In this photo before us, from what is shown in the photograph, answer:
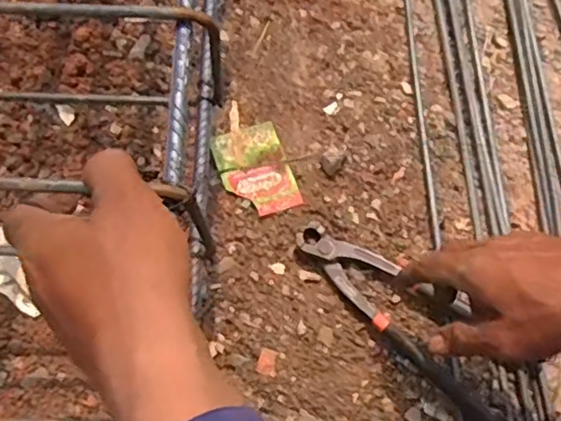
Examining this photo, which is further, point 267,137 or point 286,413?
point 267,137

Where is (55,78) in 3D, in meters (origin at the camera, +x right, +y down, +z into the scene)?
(-0.228, -0.134, 0.649)

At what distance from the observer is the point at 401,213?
587 mm

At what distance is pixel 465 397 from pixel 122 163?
365 millimetres

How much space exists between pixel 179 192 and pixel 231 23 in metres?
0.399

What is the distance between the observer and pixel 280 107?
63.8 centimetres

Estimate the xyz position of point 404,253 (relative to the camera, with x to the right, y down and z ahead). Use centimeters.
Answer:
(11.1, 3.8, 57.0)

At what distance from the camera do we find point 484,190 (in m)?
0.590

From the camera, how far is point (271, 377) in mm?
539

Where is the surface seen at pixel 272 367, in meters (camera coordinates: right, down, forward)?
(-0.007, 0.133, 0.542)

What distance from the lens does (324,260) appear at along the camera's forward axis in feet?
1.880

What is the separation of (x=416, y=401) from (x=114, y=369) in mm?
351

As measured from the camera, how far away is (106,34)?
66.5cm

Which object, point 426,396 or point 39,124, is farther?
point 39,124

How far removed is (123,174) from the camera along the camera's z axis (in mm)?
288

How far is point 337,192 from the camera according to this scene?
598 millimetres

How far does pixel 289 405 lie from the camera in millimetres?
530

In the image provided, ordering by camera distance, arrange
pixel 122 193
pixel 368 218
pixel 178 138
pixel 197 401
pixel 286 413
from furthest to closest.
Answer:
pixel 368 218
pixel 286 413
pixel 178 138
pixel 122 193
pixel 197 401

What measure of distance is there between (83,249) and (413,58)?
0.473 meters

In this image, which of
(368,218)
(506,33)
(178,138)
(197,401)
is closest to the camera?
(197,401)

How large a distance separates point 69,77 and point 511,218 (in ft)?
1.483

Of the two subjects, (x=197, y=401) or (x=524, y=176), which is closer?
(x=197, y=401)

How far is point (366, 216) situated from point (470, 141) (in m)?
0.127
